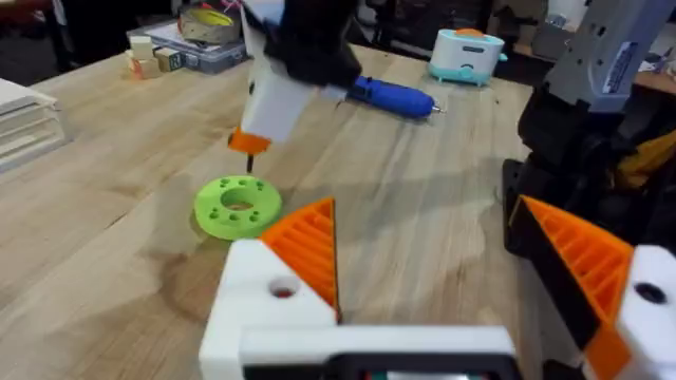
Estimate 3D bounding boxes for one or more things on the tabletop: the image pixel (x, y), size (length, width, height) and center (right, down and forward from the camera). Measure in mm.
- green plastic disc: [240, 206], [83, 81, 21], [-103, 21, 400] mm

